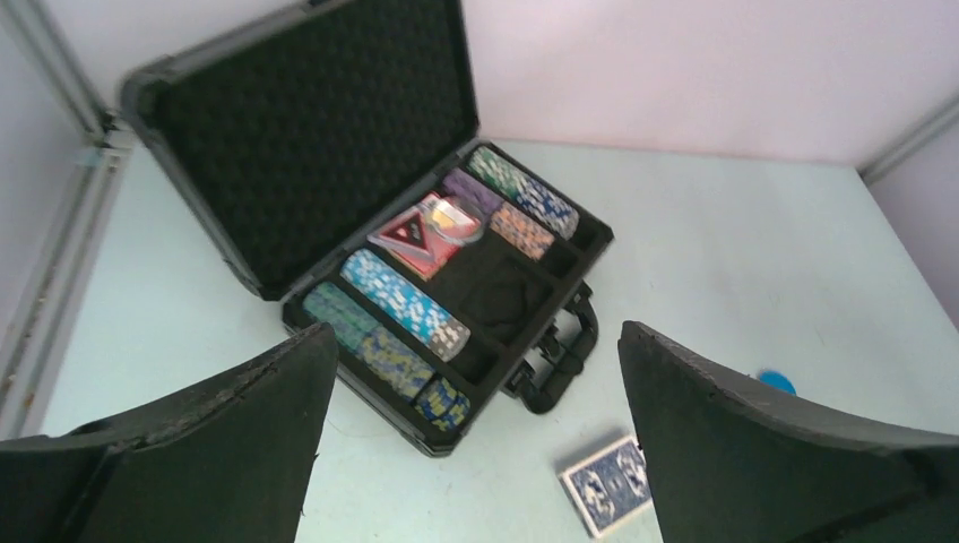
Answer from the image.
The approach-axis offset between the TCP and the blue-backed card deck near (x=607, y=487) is 5.6 centimetres.
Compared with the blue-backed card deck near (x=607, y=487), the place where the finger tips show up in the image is higher.
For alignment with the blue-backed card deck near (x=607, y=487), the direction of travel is right.
